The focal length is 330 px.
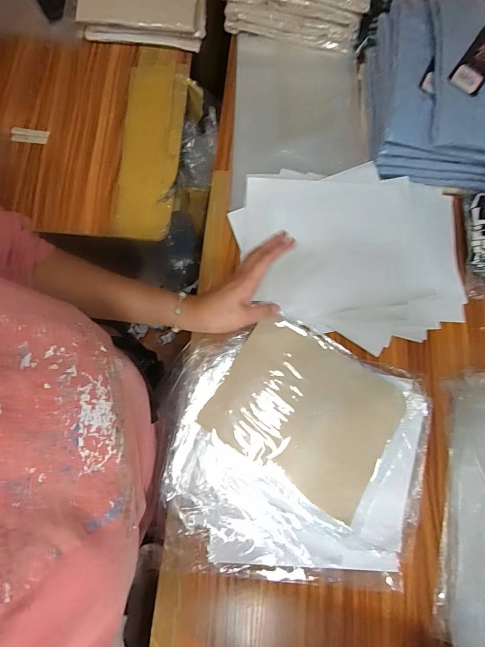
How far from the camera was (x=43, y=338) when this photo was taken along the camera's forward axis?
0.209m

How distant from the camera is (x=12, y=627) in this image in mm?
164

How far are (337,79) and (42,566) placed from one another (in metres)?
0.816

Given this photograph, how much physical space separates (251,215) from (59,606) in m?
0.502

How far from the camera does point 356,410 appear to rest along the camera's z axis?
479mm

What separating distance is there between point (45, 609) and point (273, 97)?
2.618 feet

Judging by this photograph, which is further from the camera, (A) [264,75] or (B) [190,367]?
(A) [264,75]

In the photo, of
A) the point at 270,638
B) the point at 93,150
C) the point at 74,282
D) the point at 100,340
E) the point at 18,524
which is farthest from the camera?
the point at 93,150

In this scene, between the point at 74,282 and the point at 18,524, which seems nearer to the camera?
the point at 18,524

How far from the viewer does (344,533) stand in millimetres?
434

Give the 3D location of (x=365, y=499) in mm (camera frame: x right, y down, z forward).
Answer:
(171, 244, 453)

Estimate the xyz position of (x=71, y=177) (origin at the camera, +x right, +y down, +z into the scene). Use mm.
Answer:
(-297, -255, 569)

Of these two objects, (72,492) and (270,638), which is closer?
(72,492)

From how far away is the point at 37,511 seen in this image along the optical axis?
0.196 metres

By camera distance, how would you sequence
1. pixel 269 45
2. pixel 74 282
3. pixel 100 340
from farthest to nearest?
pixel 269 45
pixel 74 282
pixel 100 340

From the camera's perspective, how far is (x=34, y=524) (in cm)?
19.2

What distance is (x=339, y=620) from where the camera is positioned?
0.438 metres

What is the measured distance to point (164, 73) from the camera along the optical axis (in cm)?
65.0

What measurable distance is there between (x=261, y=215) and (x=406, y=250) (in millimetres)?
242

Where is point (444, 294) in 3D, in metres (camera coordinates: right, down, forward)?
(0.323, -0.047, 0.520)

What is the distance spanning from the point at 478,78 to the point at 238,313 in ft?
1.546

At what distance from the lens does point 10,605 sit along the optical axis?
0.547ft

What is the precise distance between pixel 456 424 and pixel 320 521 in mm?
237
